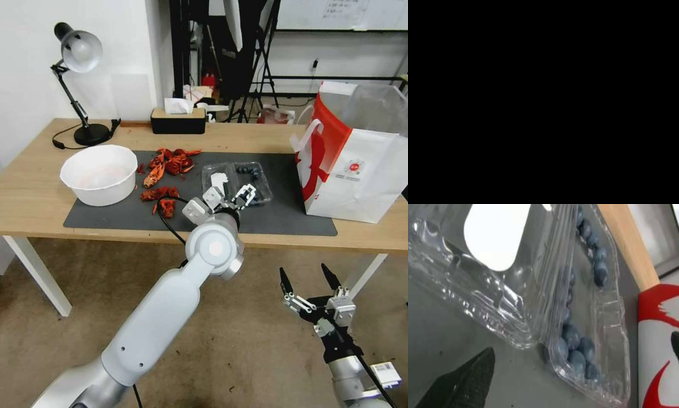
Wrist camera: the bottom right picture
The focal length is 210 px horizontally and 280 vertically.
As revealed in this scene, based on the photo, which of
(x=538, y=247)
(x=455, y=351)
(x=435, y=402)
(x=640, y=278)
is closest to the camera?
(x=435, y=402)

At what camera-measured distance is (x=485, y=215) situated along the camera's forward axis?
0.466 feet

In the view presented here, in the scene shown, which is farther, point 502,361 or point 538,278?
point 538,278

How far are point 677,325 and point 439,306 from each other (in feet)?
1.079

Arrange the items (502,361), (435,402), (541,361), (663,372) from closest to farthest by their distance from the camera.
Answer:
(435,402) → (502,361) → (541,361) → (663,372)

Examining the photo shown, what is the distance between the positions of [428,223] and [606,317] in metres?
0.198

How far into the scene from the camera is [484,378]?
10.6 cm

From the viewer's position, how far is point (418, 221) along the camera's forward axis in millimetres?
130

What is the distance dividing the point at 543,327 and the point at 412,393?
101mm

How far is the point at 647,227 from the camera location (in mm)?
2744

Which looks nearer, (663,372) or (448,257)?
(448,257)

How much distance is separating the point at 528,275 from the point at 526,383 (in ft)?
0.229

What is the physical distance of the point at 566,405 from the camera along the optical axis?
0.180 meters

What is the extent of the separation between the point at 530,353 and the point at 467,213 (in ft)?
0.286

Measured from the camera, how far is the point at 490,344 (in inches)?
5.58

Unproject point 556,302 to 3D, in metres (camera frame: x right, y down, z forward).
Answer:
(0.013, -0.002, 0.201)

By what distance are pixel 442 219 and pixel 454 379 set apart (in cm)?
8.6

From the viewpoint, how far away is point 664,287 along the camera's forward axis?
392 millimetres

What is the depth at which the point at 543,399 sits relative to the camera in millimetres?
162

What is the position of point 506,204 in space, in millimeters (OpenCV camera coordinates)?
(-26, -54, 160)

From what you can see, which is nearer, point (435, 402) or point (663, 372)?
point (435, 402)

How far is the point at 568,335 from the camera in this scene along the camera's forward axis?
0.193m

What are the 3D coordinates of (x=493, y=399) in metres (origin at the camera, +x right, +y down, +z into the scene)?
(-0.031, 0.043, 0.132)
